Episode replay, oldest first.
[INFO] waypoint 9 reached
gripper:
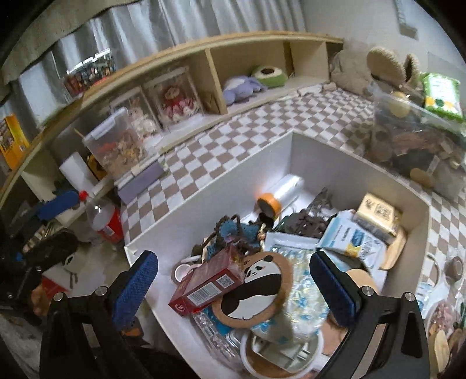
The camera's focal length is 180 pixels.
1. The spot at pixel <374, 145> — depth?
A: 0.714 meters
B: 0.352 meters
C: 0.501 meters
B
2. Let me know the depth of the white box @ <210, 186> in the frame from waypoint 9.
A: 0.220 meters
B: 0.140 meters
A
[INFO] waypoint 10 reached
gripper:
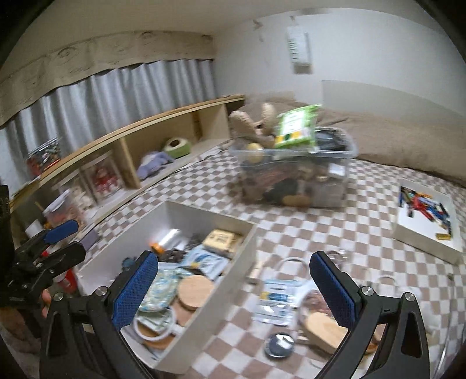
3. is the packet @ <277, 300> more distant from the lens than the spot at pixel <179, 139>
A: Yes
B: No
B
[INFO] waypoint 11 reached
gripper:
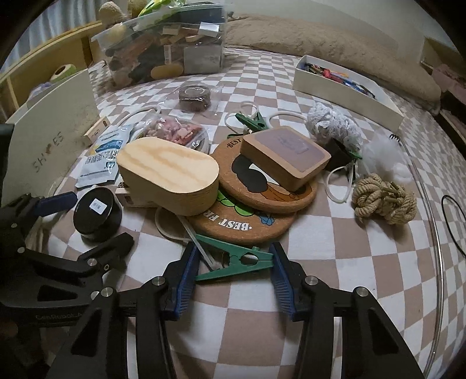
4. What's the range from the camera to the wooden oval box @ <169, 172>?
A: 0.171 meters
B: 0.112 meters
B
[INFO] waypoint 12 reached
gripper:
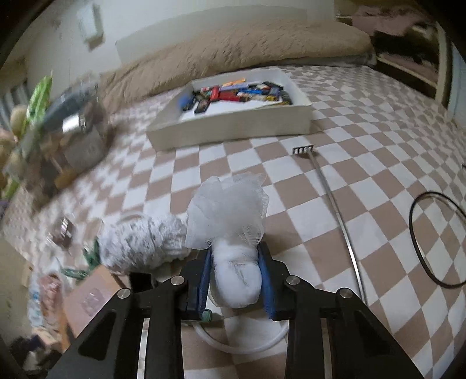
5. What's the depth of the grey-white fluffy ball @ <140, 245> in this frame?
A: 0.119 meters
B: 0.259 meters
A
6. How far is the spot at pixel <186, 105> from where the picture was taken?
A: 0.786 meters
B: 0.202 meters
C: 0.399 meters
C
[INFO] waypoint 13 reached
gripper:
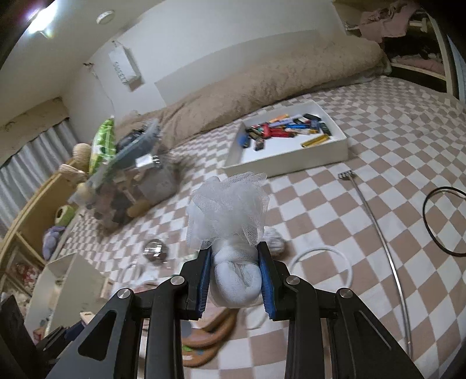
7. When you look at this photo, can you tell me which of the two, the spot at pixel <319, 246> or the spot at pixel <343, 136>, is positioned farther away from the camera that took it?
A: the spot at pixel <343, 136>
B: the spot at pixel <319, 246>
A
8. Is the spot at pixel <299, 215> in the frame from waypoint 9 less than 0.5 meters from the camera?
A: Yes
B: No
A
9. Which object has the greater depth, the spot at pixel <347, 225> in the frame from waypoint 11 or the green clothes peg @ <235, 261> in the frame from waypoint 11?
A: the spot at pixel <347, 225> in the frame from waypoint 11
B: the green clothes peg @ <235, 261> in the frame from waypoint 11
A
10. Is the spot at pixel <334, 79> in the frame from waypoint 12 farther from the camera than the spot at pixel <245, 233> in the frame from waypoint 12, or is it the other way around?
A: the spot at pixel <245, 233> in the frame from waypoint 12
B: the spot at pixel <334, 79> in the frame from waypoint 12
B
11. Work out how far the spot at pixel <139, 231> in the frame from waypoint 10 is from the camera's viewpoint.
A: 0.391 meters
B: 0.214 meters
A
